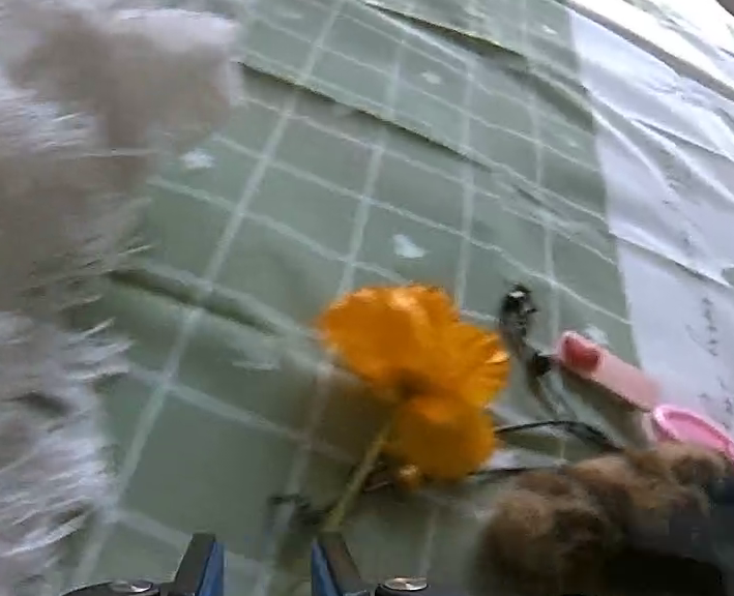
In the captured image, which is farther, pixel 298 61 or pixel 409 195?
pixel 298 61

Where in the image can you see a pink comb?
(701, 427)

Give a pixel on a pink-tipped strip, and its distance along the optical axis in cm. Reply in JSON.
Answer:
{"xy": [603, 366], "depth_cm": 33.6}

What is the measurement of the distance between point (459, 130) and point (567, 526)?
0.891 ft

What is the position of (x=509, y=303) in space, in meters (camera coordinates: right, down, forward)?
(0.063, 0.002, 0.340)

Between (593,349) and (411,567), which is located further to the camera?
(593,349)

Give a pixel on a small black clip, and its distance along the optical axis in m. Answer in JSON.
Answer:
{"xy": [519, 304], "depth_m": 0.341}

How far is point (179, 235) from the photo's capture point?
292 millimetres

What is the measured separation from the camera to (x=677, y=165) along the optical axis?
554 millimetres

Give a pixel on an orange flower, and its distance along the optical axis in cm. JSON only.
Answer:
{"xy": [417, 375], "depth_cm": 26.2}

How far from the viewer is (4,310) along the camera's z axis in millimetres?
187

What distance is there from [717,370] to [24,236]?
1.147 feet

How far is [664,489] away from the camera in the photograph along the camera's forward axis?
261 mm

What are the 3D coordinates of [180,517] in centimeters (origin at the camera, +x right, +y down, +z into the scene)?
(-5.4, 6.5, 21.7)

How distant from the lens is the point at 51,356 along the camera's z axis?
20.7cm

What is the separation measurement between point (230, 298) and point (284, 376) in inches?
1.46

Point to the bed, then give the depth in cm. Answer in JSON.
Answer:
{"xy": [364, 24], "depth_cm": 50.8}

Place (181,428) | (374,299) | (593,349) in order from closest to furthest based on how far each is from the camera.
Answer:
1. (181,428)
2. (374,299)
3. (593,349)

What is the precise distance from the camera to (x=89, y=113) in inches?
8.05

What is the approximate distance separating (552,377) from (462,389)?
0.249 ft

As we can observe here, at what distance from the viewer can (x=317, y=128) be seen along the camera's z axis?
38.7 centimetres

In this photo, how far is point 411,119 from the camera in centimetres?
43.2
